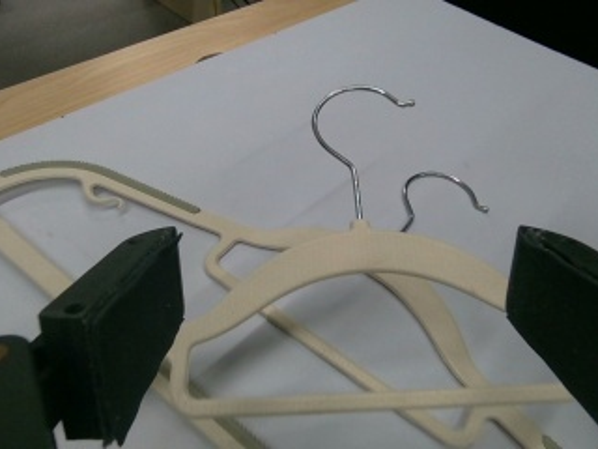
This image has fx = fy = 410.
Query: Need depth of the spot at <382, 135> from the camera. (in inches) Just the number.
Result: 11.5
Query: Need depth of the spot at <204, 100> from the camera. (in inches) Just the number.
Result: 12.1
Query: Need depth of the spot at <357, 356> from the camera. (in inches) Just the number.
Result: 7.5
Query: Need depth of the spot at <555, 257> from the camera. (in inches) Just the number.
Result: 3.1
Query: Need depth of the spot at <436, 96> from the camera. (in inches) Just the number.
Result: 12.9
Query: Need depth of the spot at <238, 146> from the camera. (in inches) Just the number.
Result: 10.9
